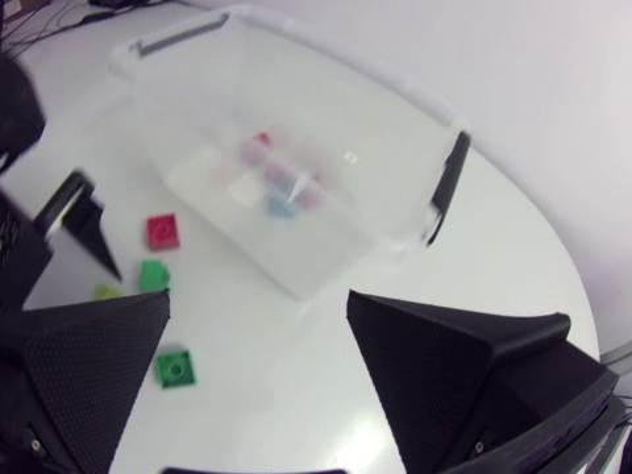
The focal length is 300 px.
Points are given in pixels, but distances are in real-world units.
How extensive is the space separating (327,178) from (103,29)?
0.74 meters

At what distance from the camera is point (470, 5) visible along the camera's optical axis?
35.9cm

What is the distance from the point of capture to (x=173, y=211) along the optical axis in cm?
31.0

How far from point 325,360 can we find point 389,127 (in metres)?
0.24

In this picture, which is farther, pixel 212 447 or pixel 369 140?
pixel 369 140

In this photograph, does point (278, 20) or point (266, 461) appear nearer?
point (266, 461)

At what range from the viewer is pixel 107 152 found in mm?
323

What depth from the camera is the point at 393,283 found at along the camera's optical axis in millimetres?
343

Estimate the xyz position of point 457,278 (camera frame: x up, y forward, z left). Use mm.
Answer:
(-57, 373, -194)

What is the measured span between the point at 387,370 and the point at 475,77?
0.59 m

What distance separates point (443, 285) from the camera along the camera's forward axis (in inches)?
14.22

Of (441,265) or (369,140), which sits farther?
(441,265)

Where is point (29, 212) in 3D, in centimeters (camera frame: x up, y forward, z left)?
(2.6, 24.8, 35.6)

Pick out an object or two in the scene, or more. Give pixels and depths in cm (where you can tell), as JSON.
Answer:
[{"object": "container", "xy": [406, 223]}, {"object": "loose bricks", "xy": [163, 233], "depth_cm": 27.4}]

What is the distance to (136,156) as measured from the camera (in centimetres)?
33.2

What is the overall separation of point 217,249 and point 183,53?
8.43 inches

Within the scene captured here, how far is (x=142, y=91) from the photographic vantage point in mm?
166

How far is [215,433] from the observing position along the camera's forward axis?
0.710ft
